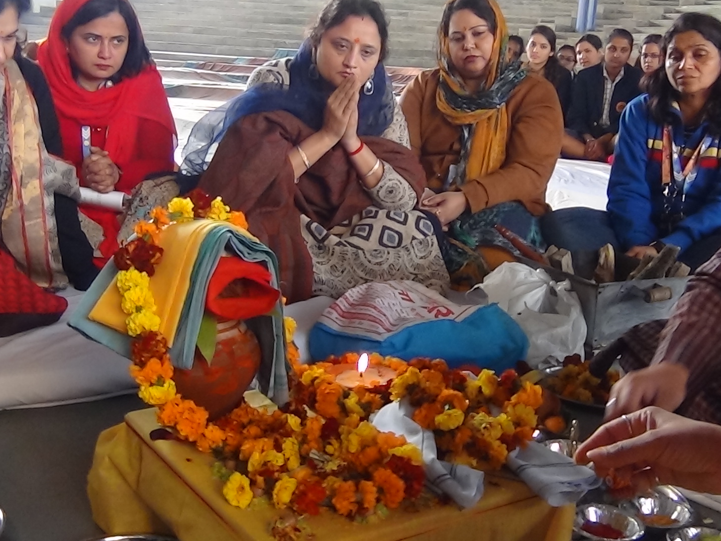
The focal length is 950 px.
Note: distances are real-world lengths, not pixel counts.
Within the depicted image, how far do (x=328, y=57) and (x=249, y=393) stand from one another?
1.32 m

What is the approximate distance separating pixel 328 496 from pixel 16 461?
91cm

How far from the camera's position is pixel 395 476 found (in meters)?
1.48

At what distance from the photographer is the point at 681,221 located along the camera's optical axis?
10.2 ft

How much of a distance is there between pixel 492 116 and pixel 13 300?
1690mm

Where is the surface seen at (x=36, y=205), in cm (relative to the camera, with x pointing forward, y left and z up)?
(271, 92, 18)

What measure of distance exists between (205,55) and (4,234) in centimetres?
921

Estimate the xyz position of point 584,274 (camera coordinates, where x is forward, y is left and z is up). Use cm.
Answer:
(296, -69, -1)

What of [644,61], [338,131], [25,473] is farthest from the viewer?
[644,61]

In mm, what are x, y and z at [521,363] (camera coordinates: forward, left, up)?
(2389, -400, -229)

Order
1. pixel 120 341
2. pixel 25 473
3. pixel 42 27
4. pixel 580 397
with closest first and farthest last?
pixel 120 341 → pixel 25 473 → pixel 580 397 → pixel 42 27

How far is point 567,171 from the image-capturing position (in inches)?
191

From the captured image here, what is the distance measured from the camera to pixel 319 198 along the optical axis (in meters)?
3.05

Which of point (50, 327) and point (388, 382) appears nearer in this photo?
point (388, 382)

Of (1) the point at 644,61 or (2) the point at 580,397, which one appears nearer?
(2) the point at 580,397

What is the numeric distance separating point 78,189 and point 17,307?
517 mm

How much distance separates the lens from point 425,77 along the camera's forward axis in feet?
11.3

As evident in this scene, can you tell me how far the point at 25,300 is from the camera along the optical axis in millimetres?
2512

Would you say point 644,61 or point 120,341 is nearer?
point 120,341

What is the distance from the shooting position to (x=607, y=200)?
13.1 ft

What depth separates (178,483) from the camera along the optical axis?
1586mm

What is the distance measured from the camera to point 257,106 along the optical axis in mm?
2880

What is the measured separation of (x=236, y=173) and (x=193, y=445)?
1279 mm
